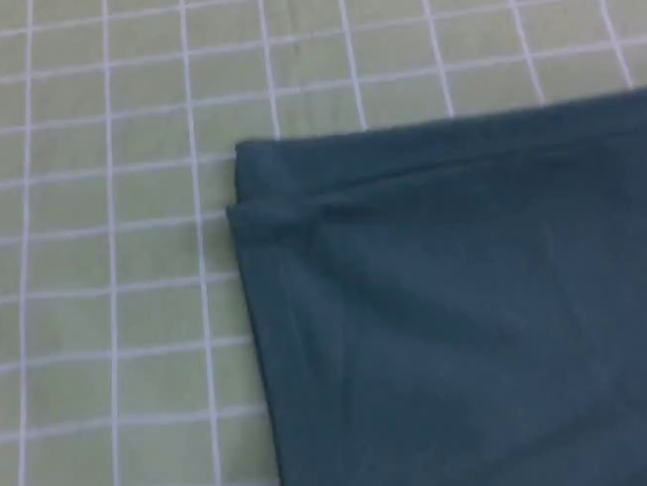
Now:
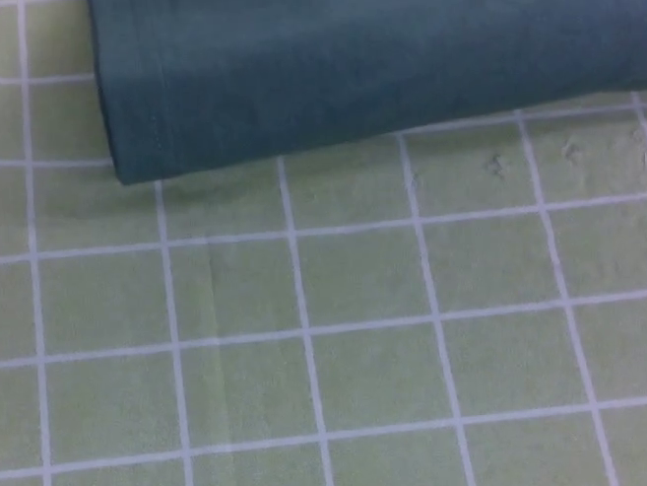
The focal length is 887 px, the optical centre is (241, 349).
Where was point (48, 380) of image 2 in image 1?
out of view
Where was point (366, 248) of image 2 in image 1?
out of view
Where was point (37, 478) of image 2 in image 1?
out of view
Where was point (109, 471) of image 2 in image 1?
out of view
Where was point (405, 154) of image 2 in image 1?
out of view
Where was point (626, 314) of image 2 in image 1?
out of view
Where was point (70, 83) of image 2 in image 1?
out of view
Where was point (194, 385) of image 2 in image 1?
out of view
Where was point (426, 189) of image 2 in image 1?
out of view
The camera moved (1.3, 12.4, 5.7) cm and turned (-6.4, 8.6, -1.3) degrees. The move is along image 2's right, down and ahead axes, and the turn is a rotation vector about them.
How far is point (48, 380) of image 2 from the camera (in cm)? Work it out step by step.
Match in image 1: out of view, so can't triangulate
Depth by eye ≈ 31.0 cm
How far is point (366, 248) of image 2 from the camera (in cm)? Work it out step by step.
Match in image 1: out of view, so can't triangulate
Depth by eye ≈ 32.9 cm
